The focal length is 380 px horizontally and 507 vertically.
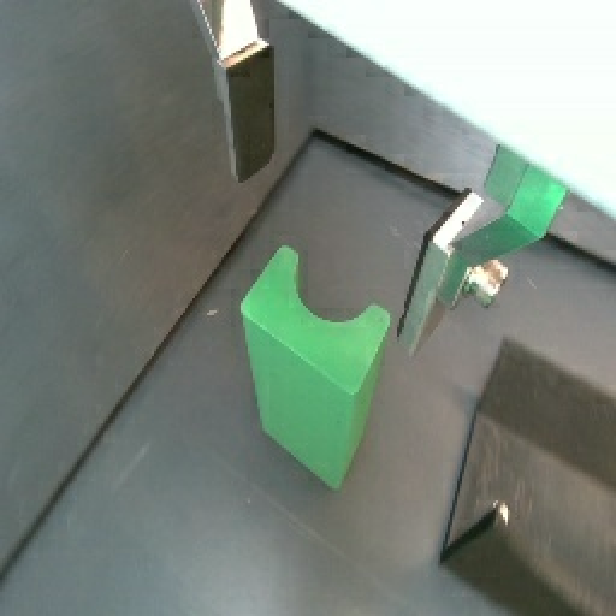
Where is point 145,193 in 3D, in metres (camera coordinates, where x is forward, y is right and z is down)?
(0.264, -0.109, -0.062)

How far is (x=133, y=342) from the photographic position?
254mm

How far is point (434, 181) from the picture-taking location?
1.113ft

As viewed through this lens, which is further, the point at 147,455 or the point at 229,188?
the point at 229,188

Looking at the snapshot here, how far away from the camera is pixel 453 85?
7.0 centimetres

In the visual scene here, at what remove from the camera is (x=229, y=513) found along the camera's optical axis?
0.734ft

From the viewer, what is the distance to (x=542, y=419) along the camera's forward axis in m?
0.23

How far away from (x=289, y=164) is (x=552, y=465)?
0.28 m

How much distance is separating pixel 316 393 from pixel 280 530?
0.290ft

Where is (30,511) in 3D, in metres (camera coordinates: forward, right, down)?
(0.213, -0.155, 0.086)

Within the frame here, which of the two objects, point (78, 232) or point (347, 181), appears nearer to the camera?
point (78, 232)

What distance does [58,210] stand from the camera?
0.23 metres

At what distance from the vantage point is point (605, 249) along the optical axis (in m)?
0.30

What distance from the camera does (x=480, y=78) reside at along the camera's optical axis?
6.6cm

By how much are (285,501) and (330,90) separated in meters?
0.29

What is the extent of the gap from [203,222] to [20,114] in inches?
4.74

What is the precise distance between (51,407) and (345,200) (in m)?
0.25

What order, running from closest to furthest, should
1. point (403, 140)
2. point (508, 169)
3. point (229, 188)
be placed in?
point (508, 169) → point (229, 188) → point (403, 140)

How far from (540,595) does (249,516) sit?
0.488ft

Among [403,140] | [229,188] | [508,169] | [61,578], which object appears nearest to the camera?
[508,169]

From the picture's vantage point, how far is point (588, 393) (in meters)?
0.22

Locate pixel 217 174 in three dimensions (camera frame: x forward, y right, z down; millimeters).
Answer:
(302, -67, -82)

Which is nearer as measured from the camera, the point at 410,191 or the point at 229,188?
the point at 229,188
